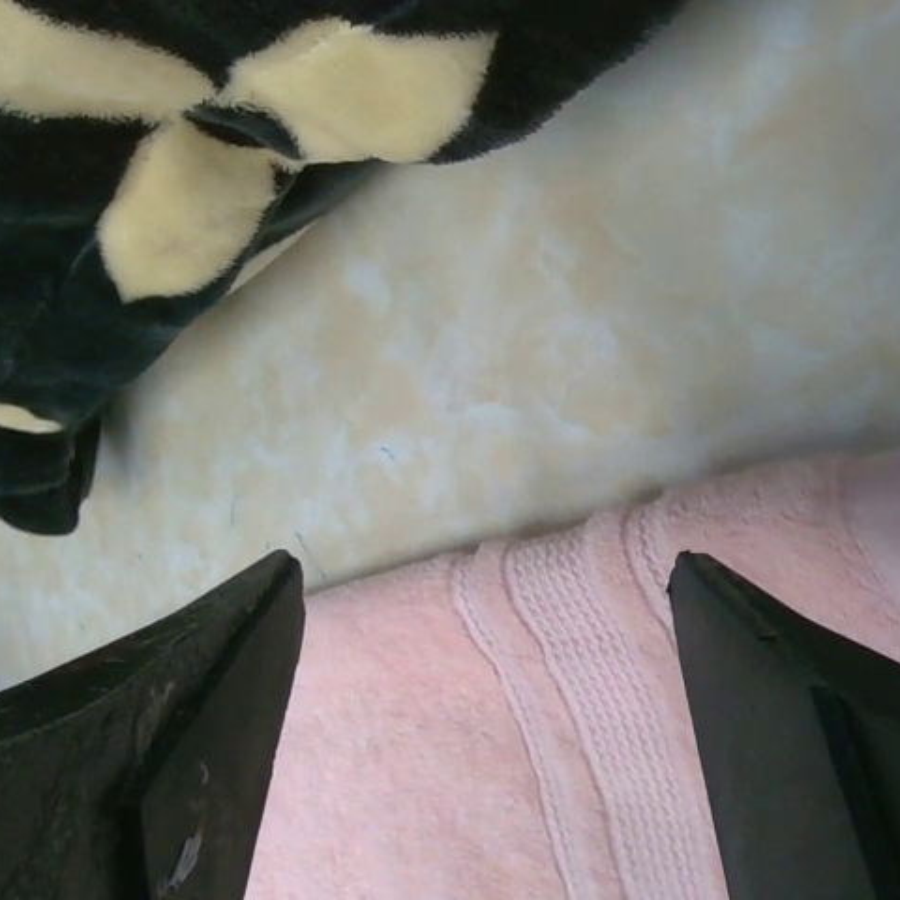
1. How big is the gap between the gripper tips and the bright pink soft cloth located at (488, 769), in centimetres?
14.2
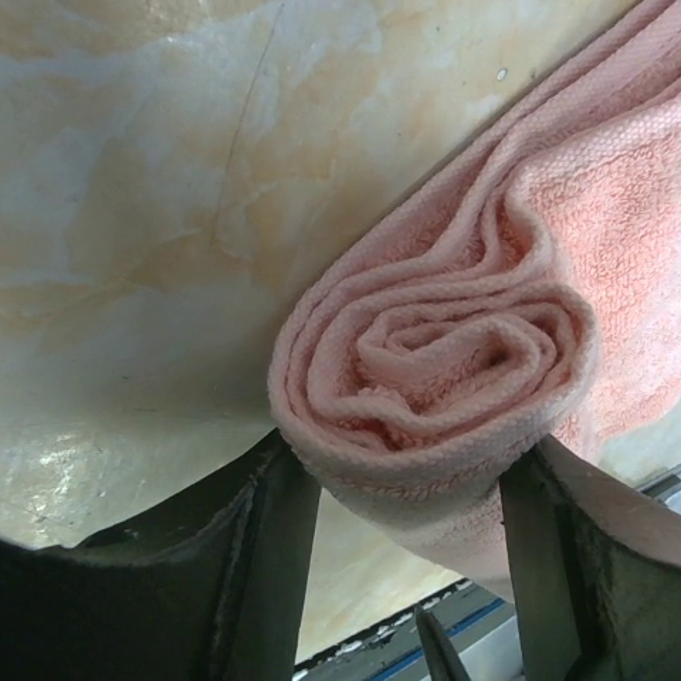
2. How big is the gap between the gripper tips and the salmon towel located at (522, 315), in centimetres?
4.3
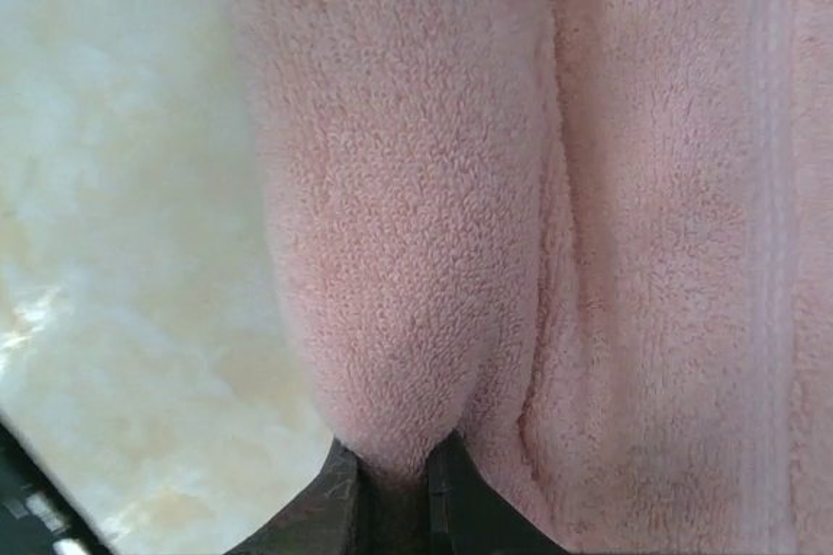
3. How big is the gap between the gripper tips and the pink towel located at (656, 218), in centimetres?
7.3
